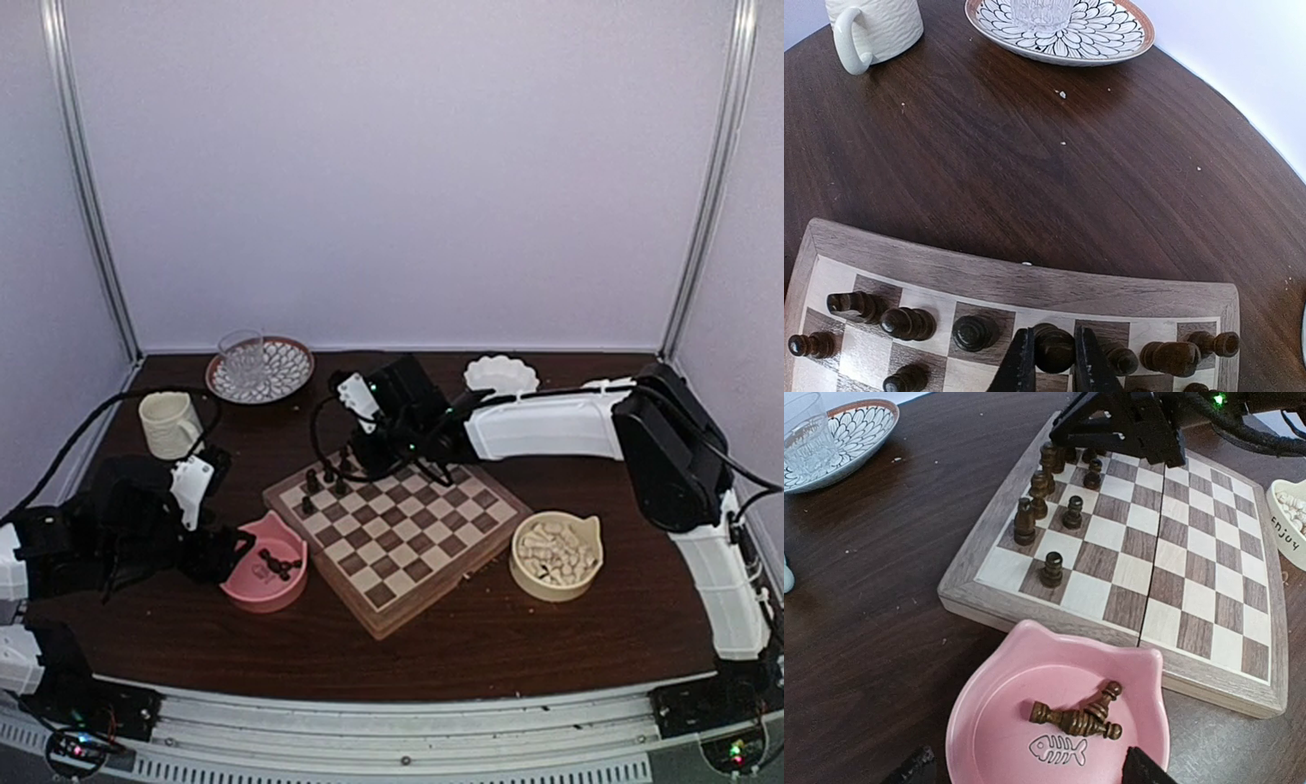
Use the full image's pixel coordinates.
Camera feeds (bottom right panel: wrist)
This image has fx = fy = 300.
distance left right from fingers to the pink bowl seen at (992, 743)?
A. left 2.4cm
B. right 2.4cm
A

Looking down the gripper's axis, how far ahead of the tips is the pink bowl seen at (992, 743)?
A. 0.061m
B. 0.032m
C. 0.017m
A

